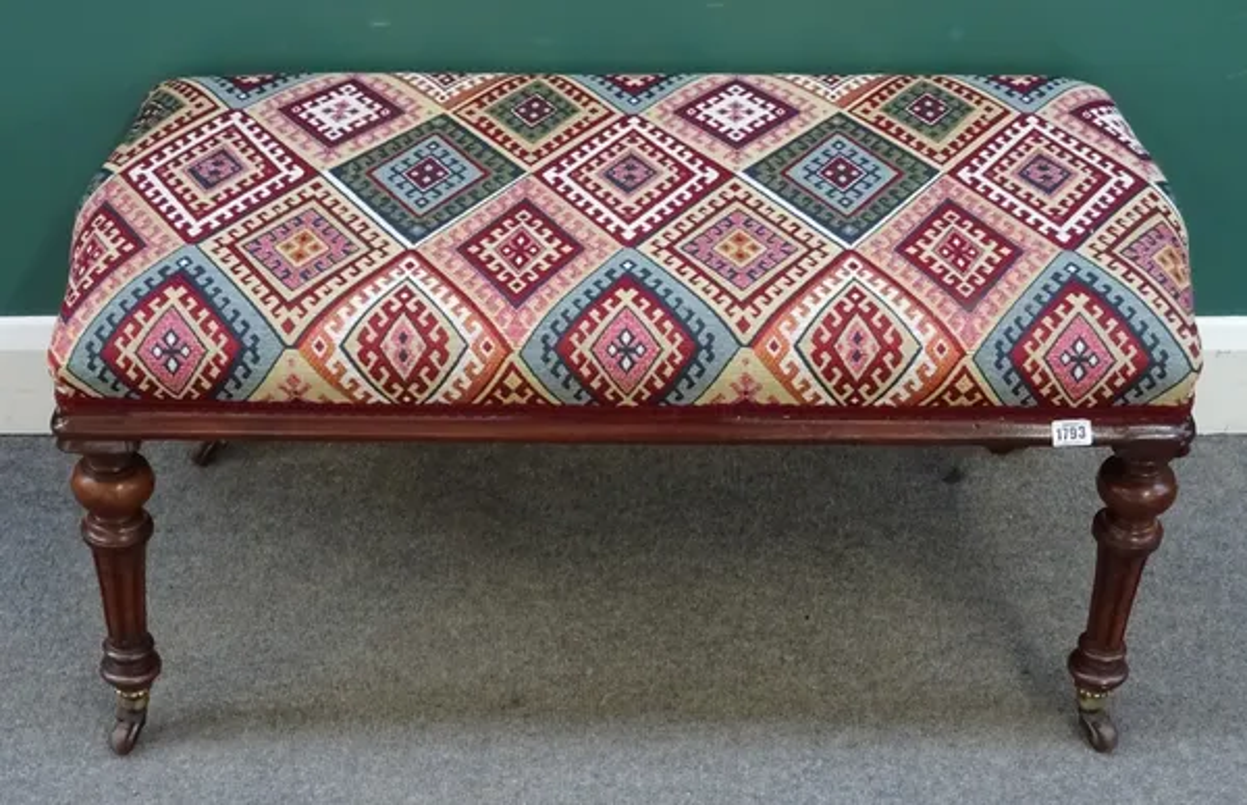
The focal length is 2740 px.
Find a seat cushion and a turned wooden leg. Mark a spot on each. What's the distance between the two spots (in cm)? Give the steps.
Seat cushion: at (632, 248), depth ~ 255.5 cm
Turned wooden leg: at (121, 577), depth ~ 261.0 cm
Offset across the image ~ 57.7 cm
Depth offset = 261.0 - 255.5 = 5.5 cm
Straight-line distance = sqrt(offset across the image**2 + depth offset**2) = sqrt(57.7**2 + 5.5**2) = 58.0 cm
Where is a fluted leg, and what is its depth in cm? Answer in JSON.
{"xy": [1119, 575], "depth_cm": 263.3}
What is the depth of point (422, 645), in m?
2.842
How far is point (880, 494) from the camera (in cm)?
307.5
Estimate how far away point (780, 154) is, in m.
2.698
